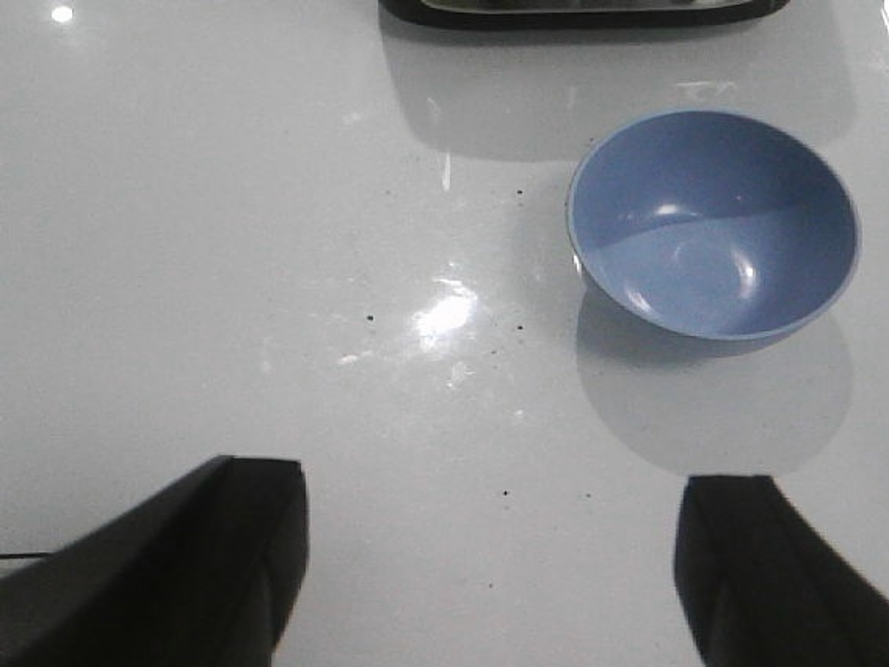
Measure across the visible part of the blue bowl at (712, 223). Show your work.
Real size ~ 13.0 cm
Opposite edges: (569, 225), (856, 225)
Size in the image = 856 - 569 = 287 px
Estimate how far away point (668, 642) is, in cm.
32.1
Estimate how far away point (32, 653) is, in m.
0.07
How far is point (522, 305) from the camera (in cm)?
39.9
